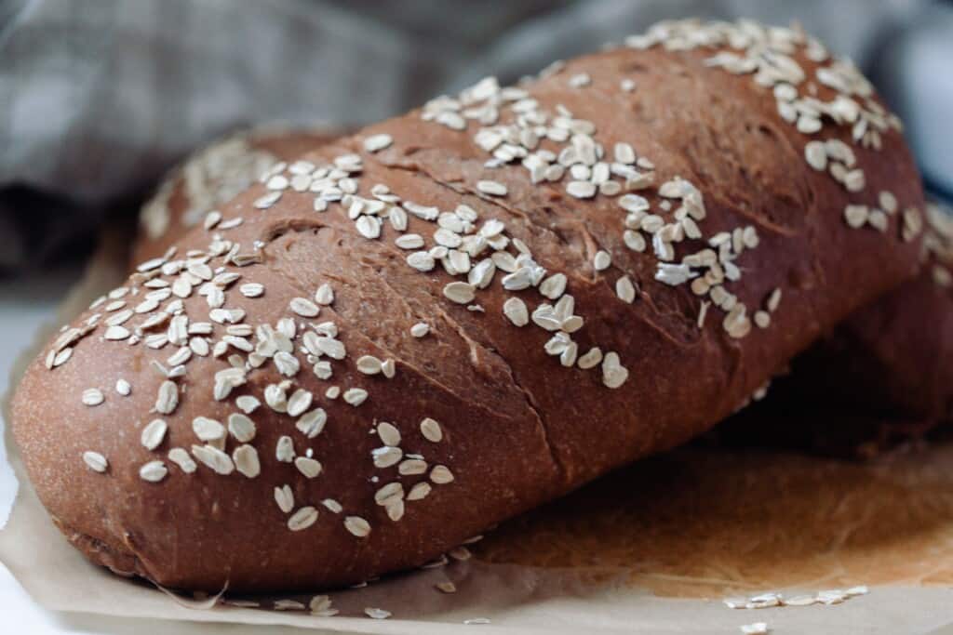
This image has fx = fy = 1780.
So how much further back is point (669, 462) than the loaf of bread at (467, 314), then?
Around 6.8 cm, I think.
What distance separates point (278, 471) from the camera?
About 35.7 cm from the camera.
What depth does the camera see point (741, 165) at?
Estimated at 40.8 cm.
